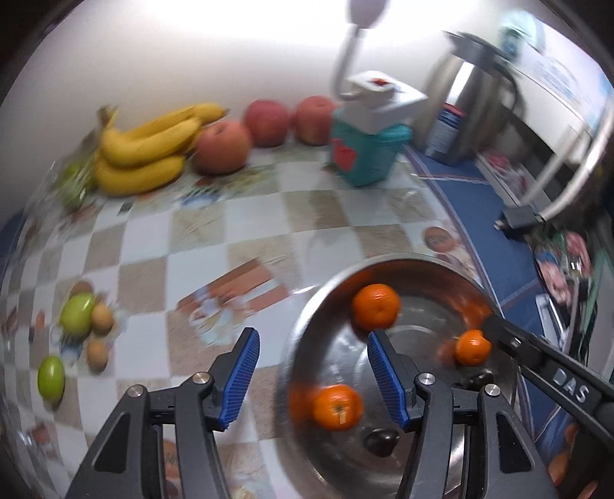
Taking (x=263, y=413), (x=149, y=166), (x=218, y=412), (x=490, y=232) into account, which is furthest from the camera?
(x=490, y=232)

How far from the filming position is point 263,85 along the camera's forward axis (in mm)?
297

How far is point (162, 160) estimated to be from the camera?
0.241 m

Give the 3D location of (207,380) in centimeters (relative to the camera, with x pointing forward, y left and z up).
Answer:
(7.2, 3.7, -3.9)

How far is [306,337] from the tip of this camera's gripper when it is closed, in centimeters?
4.3

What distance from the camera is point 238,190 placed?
0.875ft

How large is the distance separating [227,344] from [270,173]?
8.50 inches

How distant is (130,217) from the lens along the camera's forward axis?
0.232 metres

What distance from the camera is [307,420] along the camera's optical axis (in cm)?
15.2

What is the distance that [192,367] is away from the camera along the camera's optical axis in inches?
6.77

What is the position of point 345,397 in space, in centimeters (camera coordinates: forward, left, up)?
(15.2, -2.5, -9.2)

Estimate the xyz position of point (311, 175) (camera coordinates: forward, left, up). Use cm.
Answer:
(29.4, 0.0, 12.5)

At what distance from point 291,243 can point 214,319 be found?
4.18 inches

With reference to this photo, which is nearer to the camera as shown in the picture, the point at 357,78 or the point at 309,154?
the point at 357,78

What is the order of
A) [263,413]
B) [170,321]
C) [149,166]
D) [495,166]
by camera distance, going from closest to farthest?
[263,413]
[170,321]
[149,166]
[495,166]

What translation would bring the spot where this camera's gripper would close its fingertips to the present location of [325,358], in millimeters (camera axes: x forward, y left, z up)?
(58, -12, -39)

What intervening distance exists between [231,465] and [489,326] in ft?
0.746

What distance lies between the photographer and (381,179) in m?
0.305

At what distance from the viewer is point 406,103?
202mm

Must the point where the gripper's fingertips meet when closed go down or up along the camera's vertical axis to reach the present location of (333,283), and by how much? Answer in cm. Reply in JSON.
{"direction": "up", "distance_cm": 2.4}

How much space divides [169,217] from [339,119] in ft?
0.763

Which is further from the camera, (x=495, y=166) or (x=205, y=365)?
(x=495, y=166)

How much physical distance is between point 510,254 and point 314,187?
1.080ft

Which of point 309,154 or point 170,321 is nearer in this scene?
point 170,321

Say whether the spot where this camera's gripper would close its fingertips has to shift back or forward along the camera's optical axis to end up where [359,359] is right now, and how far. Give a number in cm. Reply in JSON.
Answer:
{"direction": "forward", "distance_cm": 6.2}

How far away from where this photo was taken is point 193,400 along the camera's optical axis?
0.061m

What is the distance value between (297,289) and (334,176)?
0.560 feet
